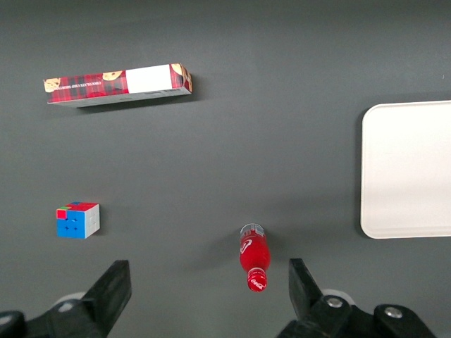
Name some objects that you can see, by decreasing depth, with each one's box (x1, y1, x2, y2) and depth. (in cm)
white tray: [361, 101, 451, 239]; 53.4 cm
Rubik's cube: [56, 201, 100, 239]; 51.7 cm
red cookie box: [44, 63, 192, 107]; 44.6 cm
red bottle: [240, 223, 271, 292]; 43.8 cm

